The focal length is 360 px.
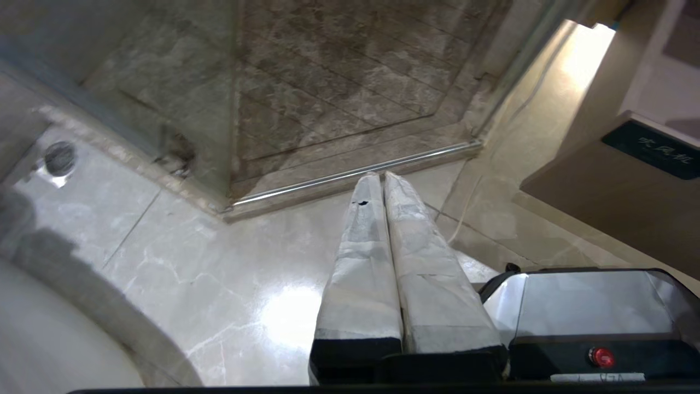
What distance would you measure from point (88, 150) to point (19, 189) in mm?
153

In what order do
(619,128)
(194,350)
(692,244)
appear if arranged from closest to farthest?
(619,128) < (692,244) < (194,350)

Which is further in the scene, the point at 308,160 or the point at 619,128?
the point at 308,160

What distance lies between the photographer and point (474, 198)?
2.585ft

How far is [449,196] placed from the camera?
790 millimetres

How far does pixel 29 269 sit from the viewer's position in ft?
2.32

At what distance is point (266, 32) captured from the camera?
85.2 centimetres

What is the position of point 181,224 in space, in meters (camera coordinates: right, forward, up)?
(-0.343, 0.732, -0.047)

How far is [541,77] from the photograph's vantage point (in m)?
0.88

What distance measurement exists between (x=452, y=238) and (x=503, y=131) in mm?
290

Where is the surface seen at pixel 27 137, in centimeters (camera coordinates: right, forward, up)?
(-70.2, 77.8, 13.9)

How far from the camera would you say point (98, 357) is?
1.934 feet

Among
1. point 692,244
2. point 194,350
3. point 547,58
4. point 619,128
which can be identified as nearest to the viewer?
point 619,128

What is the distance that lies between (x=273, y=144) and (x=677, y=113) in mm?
716

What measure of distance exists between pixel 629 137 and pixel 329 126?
571 mm

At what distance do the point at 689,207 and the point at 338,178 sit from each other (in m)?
0.55

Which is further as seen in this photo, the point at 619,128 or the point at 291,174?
the point at 291,174

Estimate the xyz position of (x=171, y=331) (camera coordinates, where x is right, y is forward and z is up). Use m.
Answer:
(-0.331, 0.666, -0.244)

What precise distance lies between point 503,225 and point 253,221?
1.758ft

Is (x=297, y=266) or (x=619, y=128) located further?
(x=297, y=266)

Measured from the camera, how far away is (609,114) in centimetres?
42.2

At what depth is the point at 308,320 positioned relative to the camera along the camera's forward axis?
0.68 metres

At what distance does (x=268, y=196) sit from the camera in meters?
0.73
